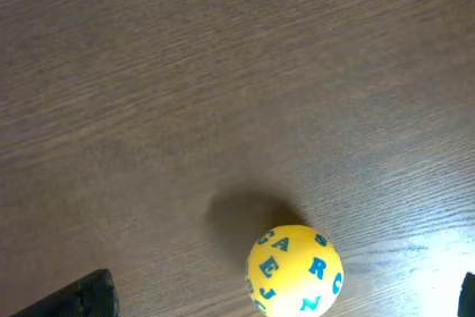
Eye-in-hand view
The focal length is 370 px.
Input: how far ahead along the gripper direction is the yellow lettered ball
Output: 105mm
